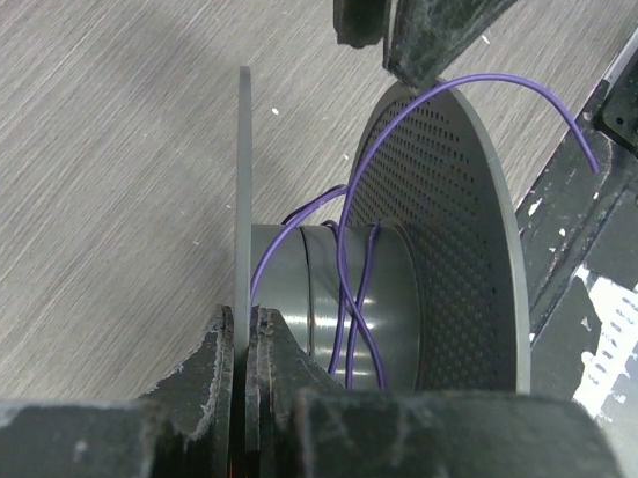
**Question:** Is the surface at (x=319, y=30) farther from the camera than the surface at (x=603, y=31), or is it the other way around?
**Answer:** surface at (x=603, y=31)

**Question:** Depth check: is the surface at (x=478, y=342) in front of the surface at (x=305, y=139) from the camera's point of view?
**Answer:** Yes.

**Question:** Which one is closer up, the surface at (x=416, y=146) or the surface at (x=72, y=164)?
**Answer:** surface at (x=416, y=146)

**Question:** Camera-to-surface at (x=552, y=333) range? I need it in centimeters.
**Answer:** 38.6

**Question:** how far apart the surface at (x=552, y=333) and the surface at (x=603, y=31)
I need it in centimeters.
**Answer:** 26.2

